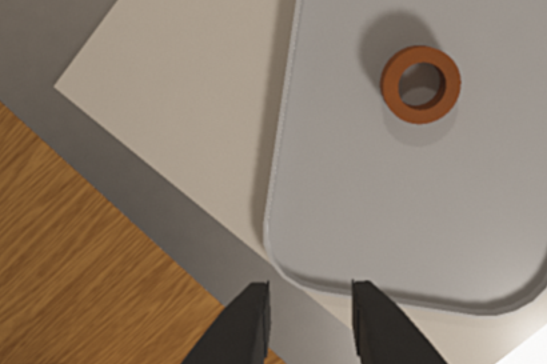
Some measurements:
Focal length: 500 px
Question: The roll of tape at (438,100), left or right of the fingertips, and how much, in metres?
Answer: Right: 0.088 m

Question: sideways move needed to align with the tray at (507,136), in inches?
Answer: Right: 5.7 in

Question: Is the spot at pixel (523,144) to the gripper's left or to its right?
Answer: Right

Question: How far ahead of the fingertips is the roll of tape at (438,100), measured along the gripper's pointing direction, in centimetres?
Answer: About 20.3 cm

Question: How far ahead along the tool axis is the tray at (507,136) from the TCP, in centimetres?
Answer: About 21.9 cm

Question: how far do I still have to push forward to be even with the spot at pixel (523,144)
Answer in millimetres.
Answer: About 219 mm

